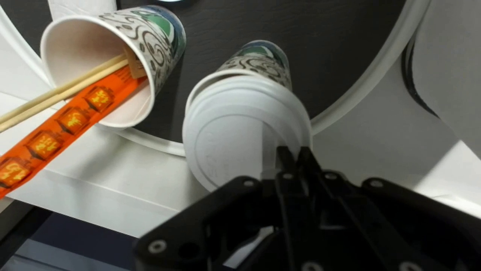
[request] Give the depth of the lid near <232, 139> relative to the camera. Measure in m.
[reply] 0.177 meters
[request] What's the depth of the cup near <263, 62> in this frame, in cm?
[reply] 21.4 centimeters
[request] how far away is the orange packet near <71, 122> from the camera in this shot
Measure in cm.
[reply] 21.6 centimeters
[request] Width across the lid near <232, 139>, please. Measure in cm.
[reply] 8.4 centimeters
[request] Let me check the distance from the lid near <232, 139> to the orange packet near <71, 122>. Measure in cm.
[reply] 13.4 centimeters
